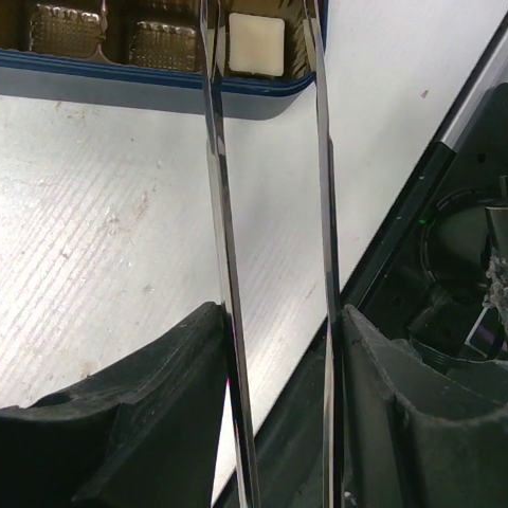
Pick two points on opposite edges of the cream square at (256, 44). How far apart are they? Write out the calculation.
True span ≈ 2.7 cm
Edges: (230, 44), (284, 44)
Span in the image = 284 - 230 = 54 px
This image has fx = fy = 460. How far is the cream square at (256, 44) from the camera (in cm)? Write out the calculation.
Depth = focal length * true span / span in the image = 460 * 2.7 / 54 = 23.0 cm
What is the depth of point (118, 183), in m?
0.23
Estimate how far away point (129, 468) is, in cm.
6.5
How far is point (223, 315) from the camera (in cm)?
13.5
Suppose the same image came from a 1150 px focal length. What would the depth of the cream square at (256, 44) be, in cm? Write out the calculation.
Depth = focal length * true span / span in the image = 1150 * 2.7 / 54 = 57.5 cm
